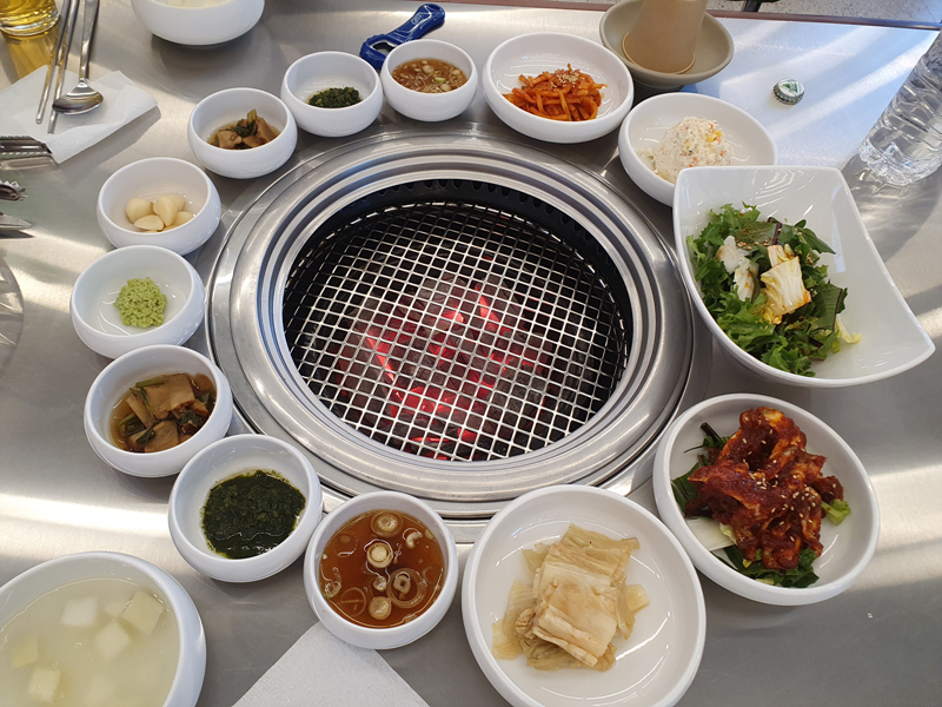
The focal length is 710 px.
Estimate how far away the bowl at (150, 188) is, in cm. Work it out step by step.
Endpoints: (96, 206), (220, 206)
Real size ~ 9.6 cm
Size in the image = 220 - 96 = 124 px
Distance = focal length * real size / size in the image = 710 * 9.6 / 124 = 55.0 cm
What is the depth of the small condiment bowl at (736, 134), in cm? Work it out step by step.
Endpoints: (625, 172), (756, 120)
Real size ~ 12.6 cm
Size in the image = sqrt((756 - 625)**2 + (172 - 120)**2) = 141 px
Distance = focal length * real size / size in the image = 710 * 12.6 / 141 = 63.4 cm
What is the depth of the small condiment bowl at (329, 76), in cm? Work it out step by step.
Endpoints: (280, 93), (383, 94)
Real size ~ 9.2 cm
Size in the image = sqrt((383 - 280)**2 + (94 - 93)**2) = 103 px
Distance = focal length * real size / size in the image = 710 * 9.2 / 103 = 63.4 cm
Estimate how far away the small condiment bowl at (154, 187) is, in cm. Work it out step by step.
Endpoints: (96, 207), (221, 207)
Real size ~ 9.7 cm
Size in the image = 221 - 96 = 125 px
Distance = focal length * real size / size in the image = 710 * 9.7 / 125 = 55.1 cm
